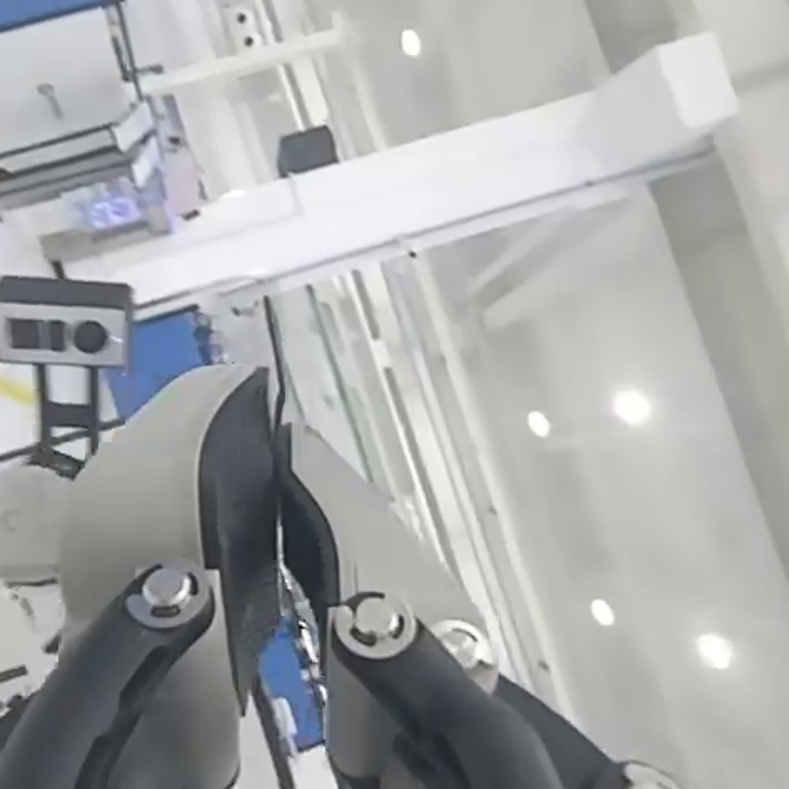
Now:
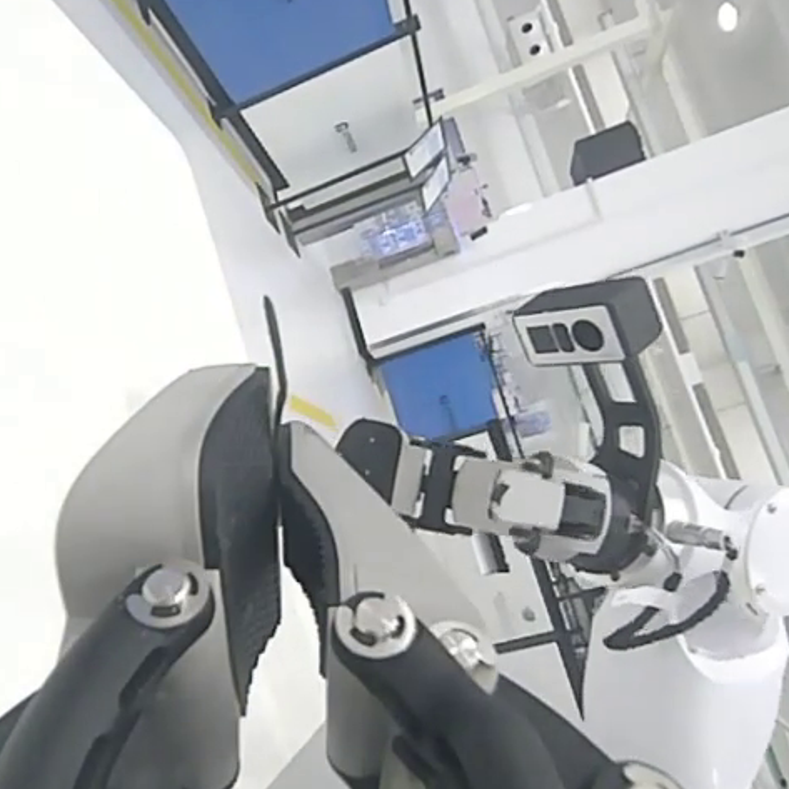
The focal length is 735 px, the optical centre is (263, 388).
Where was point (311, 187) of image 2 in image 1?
[12, 148]
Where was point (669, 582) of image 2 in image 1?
hidden
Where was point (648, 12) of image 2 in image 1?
[340, 26]
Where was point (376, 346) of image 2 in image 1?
hidden
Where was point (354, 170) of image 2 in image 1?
[60, 137]
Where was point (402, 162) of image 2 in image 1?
[111, 135]
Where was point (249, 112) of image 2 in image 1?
out of view
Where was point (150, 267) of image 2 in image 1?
out of view
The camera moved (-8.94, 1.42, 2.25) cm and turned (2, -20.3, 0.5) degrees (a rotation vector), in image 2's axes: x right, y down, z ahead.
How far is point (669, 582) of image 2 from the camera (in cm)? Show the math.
In image 1: hidden, so can't triangulate
Estimated depth: about 39.6 cm
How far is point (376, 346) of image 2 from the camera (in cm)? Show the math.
In image 1: hidden, so can't triangulate
Estimated depth: about 361.2 cm
